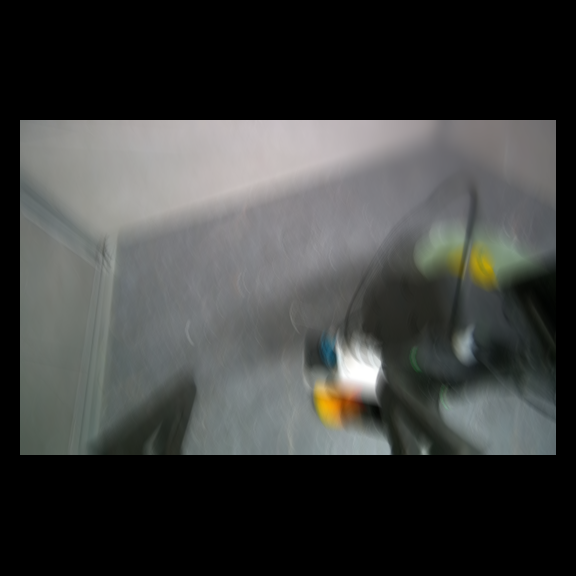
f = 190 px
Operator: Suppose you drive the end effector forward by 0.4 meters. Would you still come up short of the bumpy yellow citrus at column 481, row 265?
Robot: No.
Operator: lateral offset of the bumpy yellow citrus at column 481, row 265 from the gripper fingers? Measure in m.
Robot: Right: 0.354 meters.
